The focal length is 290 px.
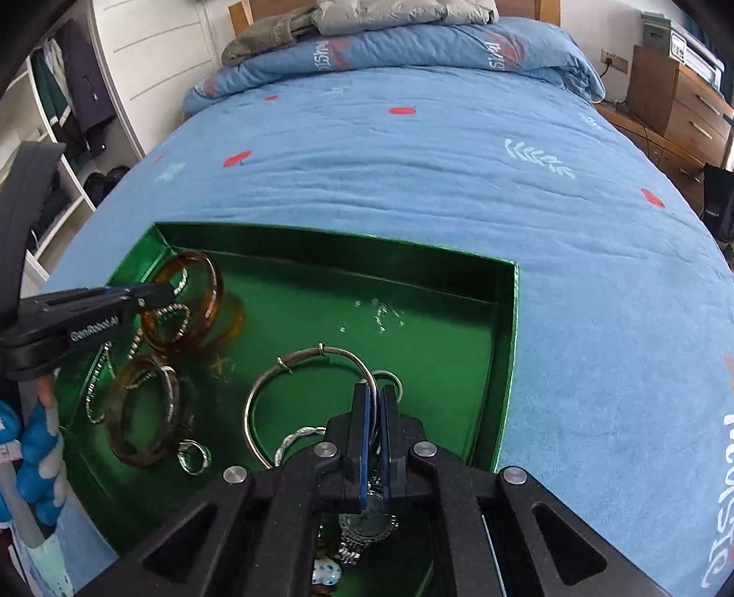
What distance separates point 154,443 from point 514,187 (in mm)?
341

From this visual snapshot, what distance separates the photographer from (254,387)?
0.140 metres

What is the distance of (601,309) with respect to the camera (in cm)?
14.7

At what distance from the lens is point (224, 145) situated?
1.349 ft

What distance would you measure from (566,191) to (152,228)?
1.328 ft

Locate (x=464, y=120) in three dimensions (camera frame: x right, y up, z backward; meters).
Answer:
(0.137, 0.258, -0.345)

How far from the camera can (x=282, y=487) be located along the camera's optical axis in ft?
0.195

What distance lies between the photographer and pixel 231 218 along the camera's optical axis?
0.252 meters

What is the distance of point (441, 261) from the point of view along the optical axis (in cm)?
14.7

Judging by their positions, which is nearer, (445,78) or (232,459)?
(232,459)

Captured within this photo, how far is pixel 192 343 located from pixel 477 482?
170mm

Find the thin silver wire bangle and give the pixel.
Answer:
(273, 377)

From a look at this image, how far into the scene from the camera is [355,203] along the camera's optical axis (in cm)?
23.8

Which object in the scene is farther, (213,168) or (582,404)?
(213,168)

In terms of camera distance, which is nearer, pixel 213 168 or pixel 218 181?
pixel 218 181

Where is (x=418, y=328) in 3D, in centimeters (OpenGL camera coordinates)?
(2.7, -1.6, -15.2)

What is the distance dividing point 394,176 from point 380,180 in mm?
15

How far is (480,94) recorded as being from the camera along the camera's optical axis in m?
0.452
